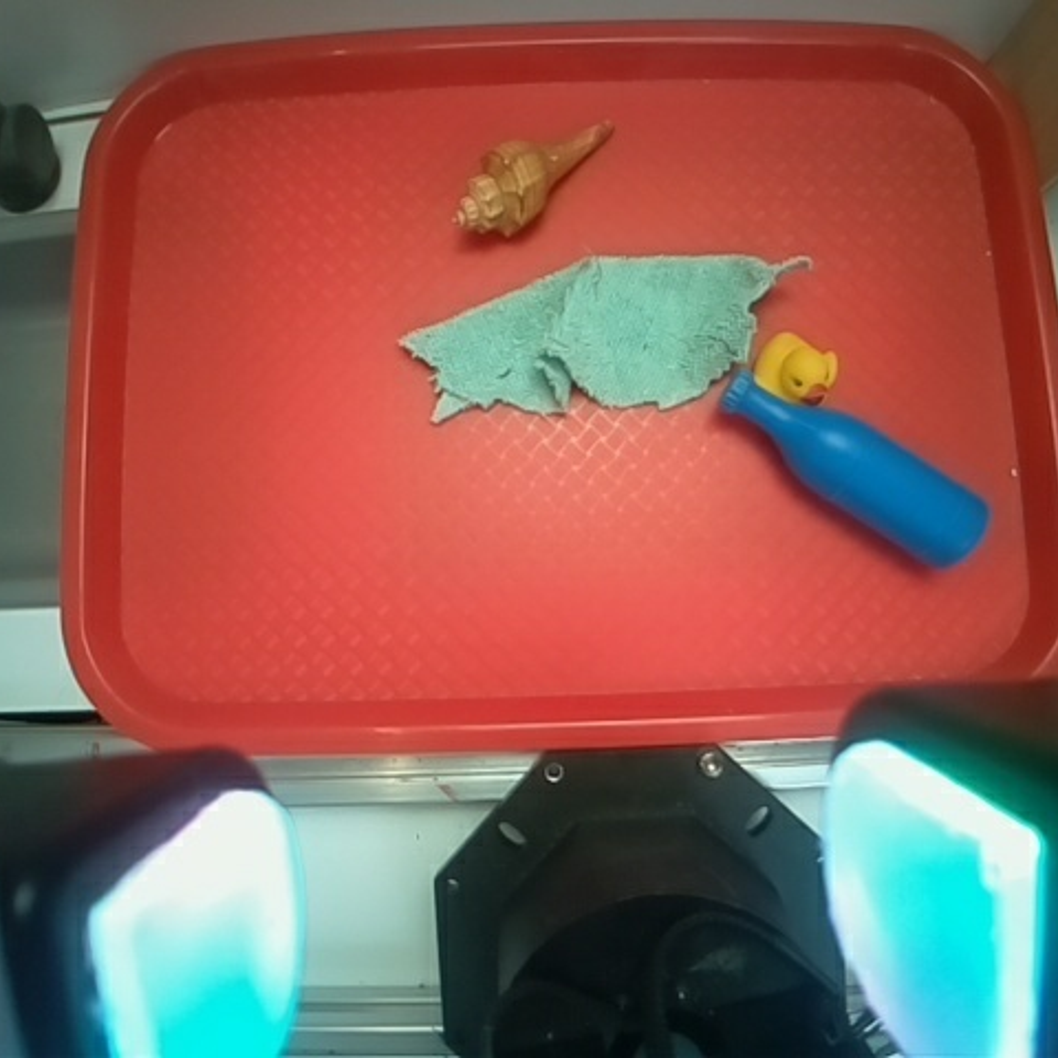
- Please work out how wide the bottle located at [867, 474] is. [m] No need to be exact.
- 0.03 m
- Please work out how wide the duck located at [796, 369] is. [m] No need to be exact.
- 0.03 m
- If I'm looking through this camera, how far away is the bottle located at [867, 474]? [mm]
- 277 mm
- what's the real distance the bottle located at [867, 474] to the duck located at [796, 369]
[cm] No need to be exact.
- 5 cm
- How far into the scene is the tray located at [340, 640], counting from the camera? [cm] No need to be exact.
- 30 cm
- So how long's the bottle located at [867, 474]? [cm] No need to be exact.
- 11 cm
